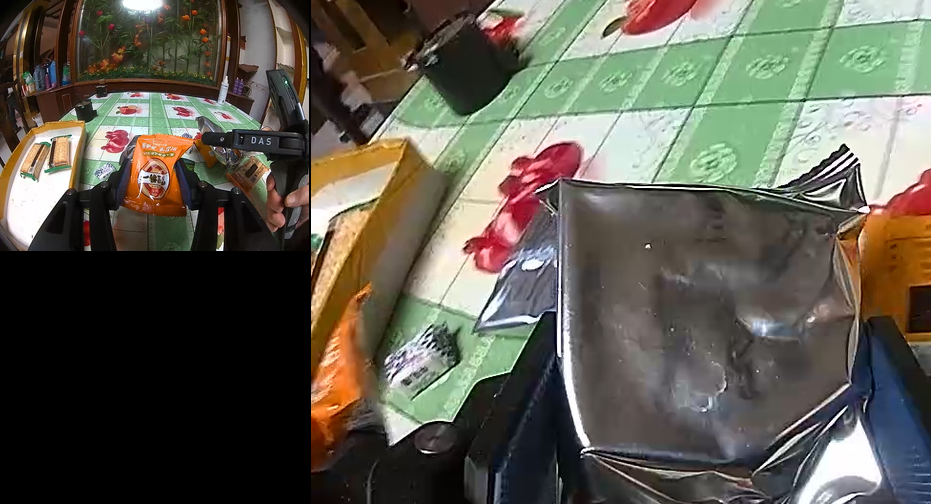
Less than 22 centimeters between the lens and the silver foil packet at (x=713, y=362)? yes
How far does the camera sit from the orange snack packet at (x=336, y=371) in centimetres? 13.8 centimeters
Checking: how far is point (x=756, y=233) from my camera right now in centimetres? 11.1 centimeters
In this image, is point (x=408, y=75) over 85 centimeters away from the camera? yes
